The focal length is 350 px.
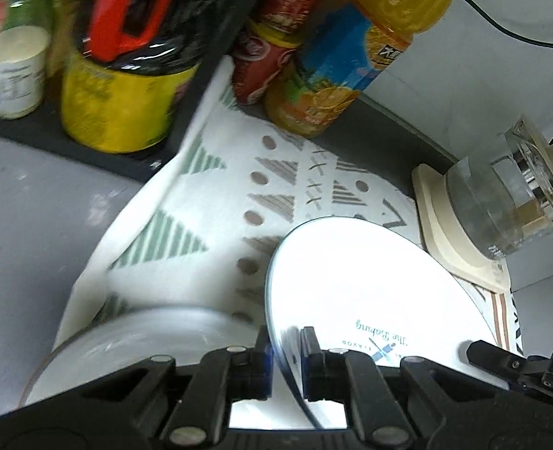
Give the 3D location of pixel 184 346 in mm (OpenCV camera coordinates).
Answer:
(-51, 66, 177)

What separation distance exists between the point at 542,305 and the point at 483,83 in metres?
0.89

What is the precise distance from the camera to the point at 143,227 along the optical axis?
228 millimetres

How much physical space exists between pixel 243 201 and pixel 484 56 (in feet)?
1.16

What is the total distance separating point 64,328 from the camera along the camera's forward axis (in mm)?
180

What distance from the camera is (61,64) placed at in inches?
8.49

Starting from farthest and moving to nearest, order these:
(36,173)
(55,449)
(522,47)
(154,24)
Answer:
(522,47) > (36,173) > (154,24) > (55,449)

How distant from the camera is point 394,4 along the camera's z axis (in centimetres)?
24.2

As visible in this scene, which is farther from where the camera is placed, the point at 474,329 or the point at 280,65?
the point at 280,65

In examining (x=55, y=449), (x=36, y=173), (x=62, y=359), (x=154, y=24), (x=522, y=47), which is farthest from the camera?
(x=522, y=47)

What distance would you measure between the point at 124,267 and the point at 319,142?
259mm

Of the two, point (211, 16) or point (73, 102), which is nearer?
point (211, 16)

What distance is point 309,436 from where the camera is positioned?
5.7 cm

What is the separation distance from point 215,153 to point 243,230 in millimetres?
79

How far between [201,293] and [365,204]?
222 mm

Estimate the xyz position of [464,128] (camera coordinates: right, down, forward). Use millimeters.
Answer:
(279, -150, 454)

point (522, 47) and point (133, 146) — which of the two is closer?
point (133, 146)

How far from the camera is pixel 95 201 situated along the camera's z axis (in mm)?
241

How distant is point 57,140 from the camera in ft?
0.73

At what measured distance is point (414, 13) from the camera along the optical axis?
244 millimetres

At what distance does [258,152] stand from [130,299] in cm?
19.1

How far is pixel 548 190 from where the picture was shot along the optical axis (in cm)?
30.0

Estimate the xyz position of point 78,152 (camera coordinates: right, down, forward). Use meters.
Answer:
(-0.153, -0.058, 0.234)
